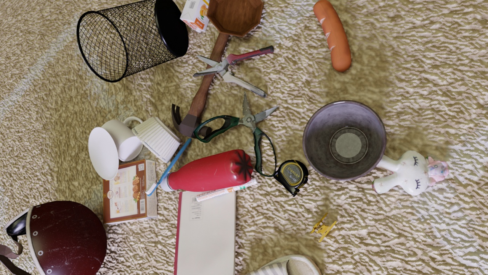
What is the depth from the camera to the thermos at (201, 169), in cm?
76.6
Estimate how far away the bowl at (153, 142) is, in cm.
82.7
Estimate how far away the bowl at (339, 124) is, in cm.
64.6
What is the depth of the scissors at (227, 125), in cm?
76.3
